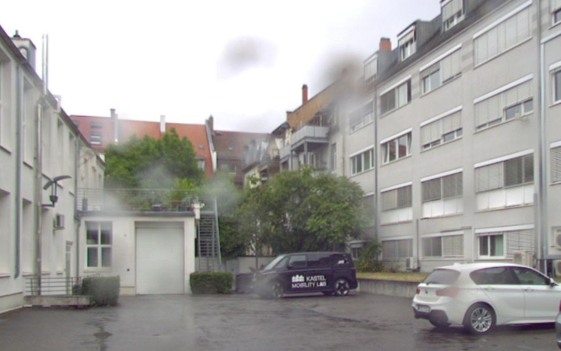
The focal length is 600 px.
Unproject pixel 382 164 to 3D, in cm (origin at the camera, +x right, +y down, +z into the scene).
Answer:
(663, -68, 3907)

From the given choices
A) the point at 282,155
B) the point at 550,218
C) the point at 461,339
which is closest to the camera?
the point at 461,339

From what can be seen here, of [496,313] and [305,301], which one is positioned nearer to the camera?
[496,313]

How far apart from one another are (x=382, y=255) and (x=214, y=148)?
43236 mm

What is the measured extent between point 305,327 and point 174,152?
5123 cm

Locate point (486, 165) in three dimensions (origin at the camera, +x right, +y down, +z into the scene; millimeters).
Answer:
(9639, -438, 28033)

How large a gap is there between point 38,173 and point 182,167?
40613mm

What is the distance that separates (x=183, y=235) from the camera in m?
30.6

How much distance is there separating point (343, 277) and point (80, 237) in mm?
13136

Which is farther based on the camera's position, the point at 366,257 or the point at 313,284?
the point at 366,257

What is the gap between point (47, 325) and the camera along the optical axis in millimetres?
14294

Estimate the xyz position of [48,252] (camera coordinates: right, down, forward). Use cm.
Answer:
(-901, 292, 2364)

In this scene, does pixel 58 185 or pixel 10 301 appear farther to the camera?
pixel 58 185

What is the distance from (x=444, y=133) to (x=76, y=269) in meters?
19.8

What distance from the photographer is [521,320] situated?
12.0 meters

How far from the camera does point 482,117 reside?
28.4 meters

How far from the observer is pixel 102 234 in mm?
33194

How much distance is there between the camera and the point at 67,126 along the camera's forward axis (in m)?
28.3

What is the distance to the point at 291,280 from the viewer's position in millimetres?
24900

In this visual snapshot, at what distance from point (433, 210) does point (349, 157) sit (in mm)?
12367

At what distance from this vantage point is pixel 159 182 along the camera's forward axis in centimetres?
6084

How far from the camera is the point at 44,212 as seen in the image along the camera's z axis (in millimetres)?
23813

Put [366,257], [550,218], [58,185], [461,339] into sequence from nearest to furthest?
[461,339]
[550,218]
[58,185]
[366,257]
